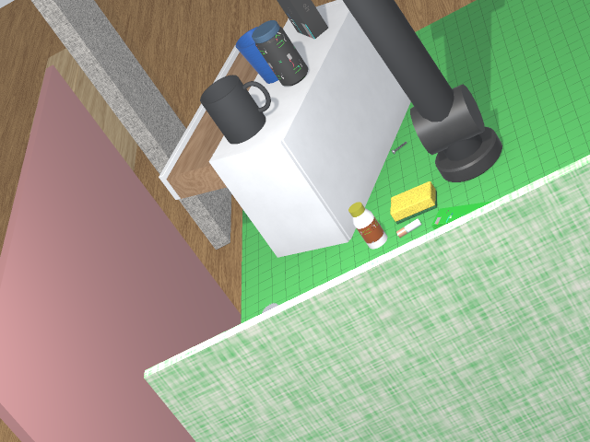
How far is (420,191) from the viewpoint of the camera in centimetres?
308.1

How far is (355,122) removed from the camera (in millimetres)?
3236

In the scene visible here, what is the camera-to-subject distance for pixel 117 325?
132.78 inches

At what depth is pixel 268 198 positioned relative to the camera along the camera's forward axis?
3125mm

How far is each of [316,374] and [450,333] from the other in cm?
23.1

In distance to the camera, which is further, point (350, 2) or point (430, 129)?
point (430, 129)

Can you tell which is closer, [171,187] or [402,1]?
[171,187]

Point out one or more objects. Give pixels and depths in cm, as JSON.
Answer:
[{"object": "sponge", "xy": [413, 203], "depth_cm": 306.2}, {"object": "mug", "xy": [235, 108], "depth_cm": 305.7}]

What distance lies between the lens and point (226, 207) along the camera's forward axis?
482.8cm

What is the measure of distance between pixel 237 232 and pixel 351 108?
155.7 centimetres

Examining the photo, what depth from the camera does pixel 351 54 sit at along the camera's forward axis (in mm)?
3275

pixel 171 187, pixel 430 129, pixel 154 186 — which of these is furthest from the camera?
pixel 154 186

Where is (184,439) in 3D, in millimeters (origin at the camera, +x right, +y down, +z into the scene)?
(-240, 477, 3422)

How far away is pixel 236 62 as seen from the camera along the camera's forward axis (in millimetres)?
3485

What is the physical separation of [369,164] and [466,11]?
0.579 metres

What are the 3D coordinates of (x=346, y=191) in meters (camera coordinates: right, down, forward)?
(0.103, -0.058, 3.158)

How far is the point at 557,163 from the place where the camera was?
9.701ft

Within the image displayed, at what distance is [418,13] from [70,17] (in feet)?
4.489
